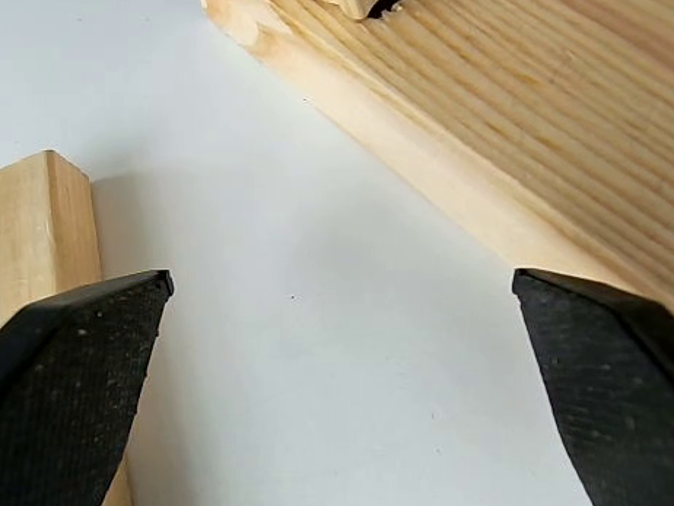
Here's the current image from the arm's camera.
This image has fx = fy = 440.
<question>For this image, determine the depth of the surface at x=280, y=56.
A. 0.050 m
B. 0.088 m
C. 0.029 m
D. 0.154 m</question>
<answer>D</answer>
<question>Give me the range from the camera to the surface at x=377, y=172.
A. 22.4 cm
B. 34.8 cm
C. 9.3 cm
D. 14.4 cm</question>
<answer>D</answer>
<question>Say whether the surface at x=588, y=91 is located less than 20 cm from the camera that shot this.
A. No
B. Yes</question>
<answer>B</answer>
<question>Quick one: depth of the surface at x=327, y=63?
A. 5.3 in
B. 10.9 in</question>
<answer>A</answer>
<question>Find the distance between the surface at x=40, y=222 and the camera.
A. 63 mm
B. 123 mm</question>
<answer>B</answer>
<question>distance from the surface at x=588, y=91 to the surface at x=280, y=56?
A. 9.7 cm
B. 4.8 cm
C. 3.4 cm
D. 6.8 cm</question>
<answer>A</answer>
